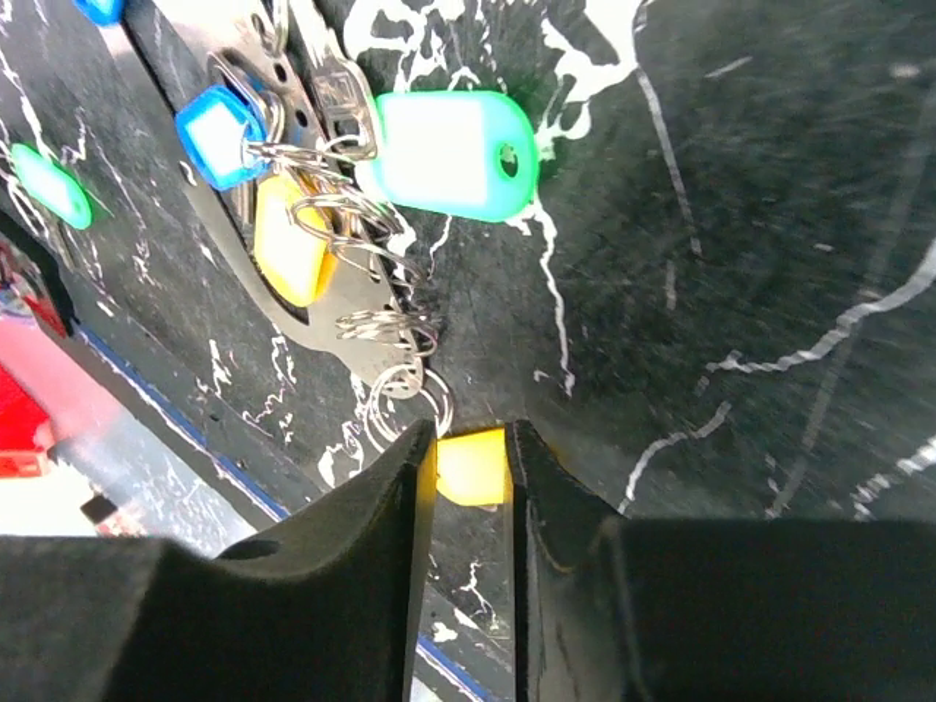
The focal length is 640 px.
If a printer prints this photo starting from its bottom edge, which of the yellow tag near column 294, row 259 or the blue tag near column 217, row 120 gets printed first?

The yellow tag

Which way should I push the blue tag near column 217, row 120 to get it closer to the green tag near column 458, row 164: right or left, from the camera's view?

Right

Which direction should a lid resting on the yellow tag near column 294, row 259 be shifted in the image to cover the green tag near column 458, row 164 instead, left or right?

Right

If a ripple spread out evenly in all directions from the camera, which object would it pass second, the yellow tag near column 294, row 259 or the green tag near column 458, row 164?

The yellow tag

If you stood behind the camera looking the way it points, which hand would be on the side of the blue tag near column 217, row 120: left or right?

Left

